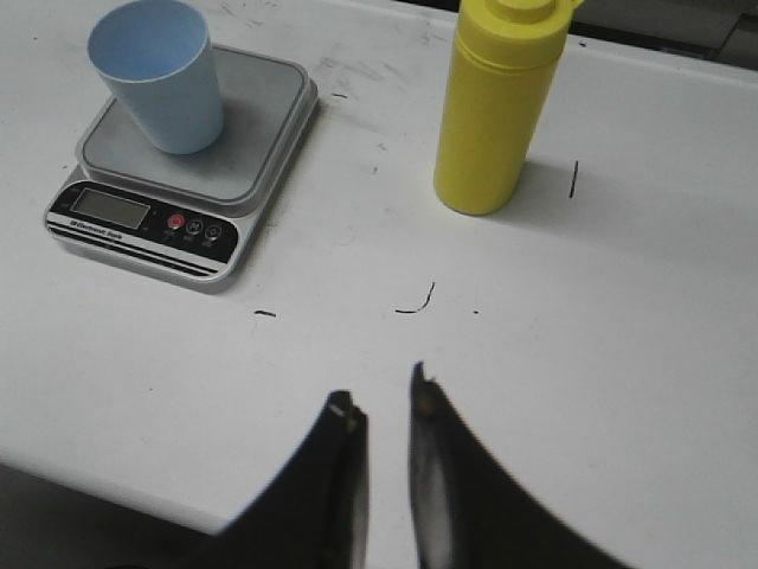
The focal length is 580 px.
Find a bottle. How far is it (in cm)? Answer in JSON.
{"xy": [509, 44], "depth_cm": 30.8}
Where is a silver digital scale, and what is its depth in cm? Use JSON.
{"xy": [146, 210], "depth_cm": 42.6}
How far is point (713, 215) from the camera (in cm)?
45.2
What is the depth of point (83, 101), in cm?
50.6
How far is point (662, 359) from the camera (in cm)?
39.6
